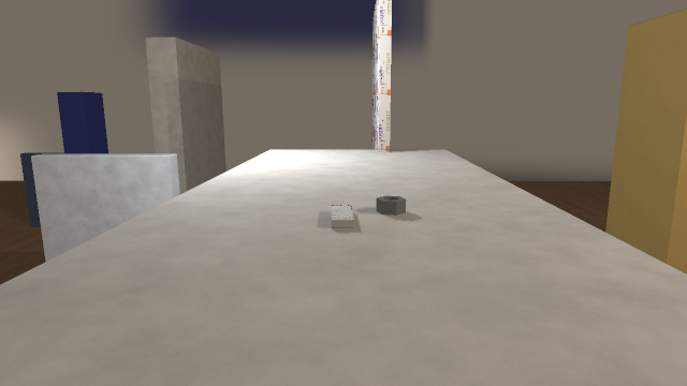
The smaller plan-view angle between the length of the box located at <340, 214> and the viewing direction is 2°.
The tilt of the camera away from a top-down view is 79°.
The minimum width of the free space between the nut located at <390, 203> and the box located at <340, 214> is 4cm.
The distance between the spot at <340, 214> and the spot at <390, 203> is 9cm.
